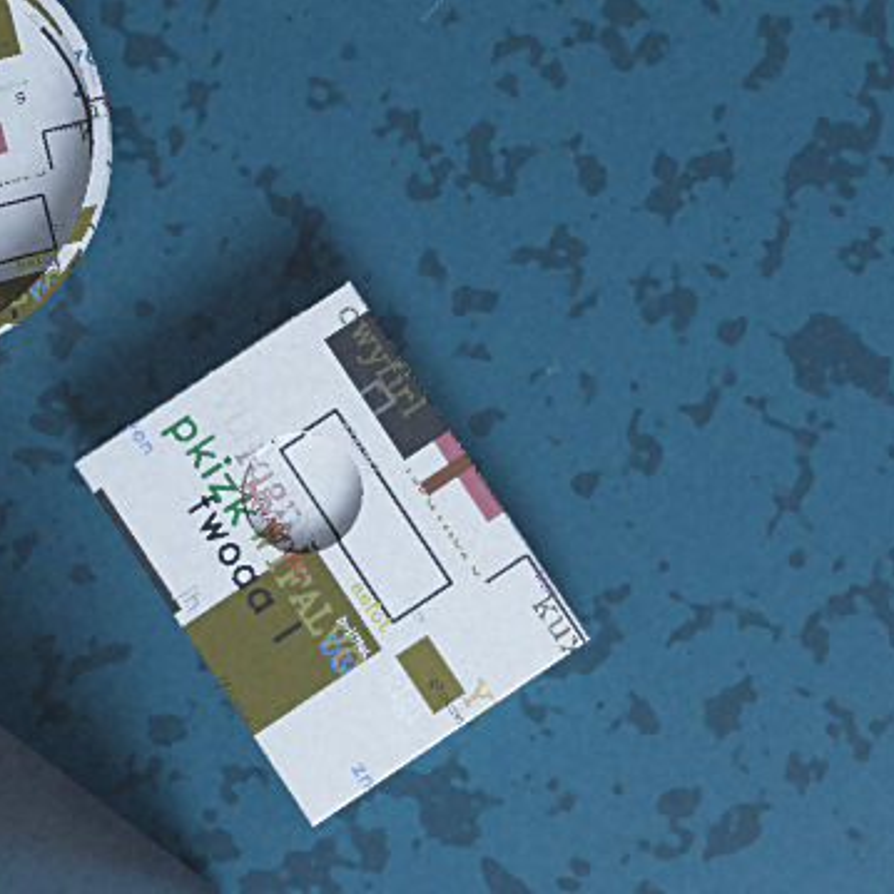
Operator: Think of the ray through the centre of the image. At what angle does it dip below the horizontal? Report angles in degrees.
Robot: 85°
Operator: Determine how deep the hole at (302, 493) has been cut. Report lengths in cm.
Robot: 0.4 cm
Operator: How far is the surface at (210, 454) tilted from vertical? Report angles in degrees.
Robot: 90°
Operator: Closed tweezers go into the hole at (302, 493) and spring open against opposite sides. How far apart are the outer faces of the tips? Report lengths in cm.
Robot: 2.6 cm
